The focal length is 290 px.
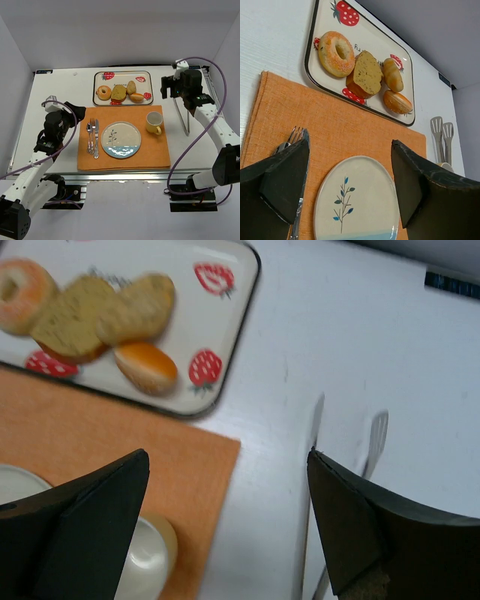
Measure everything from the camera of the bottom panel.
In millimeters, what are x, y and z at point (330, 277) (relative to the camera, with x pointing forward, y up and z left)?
(439, 222, -136)

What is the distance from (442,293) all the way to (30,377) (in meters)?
0.596

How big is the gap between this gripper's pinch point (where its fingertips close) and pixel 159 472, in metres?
0.226

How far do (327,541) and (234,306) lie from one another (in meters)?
0.368

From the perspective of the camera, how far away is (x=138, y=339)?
364mm

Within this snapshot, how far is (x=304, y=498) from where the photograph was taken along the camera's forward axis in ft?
1.191

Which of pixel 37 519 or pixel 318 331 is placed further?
pixel 318 331

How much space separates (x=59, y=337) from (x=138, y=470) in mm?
328

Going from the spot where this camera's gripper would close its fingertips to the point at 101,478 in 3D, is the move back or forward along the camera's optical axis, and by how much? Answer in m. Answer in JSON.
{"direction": "back", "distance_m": 0.048}

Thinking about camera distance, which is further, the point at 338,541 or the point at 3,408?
the point at 3,408

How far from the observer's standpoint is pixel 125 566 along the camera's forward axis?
27.0 centimetres

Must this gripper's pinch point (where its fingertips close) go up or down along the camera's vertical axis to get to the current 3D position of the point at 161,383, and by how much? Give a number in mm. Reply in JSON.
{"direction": "up", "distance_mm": 64}

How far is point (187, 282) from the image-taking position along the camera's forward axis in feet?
1.380

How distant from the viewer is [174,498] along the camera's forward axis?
0.346 meters

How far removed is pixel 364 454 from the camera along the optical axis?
1.247ft

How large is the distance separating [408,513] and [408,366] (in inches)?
15.91

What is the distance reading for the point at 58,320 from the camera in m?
0.377

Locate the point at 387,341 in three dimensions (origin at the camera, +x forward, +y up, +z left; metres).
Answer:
(0.418, 0.119, -0.211)

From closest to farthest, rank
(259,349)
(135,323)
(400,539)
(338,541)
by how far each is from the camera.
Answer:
1. (400,539)
2. (338,541)
3. (135,323)
4. (259,349)

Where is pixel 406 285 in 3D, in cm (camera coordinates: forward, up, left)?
(44.2, 21.2, -25.3)

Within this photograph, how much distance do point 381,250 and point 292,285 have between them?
153 mm

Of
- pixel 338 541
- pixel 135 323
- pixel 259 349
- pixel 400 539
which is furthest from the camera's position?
pixel 259 349

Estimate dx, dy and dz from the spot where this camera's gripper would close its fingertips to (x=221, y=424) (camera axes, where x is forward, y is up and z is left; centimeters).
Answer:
(22.8, 1.7, 1.8)

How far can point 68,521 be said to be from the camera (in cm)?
8.0

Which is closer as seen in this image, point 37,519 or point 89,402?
point 37,519

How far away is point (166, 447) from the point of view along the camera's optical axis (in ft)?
1.168

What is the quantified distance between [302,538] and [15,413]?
38.5 centimetres
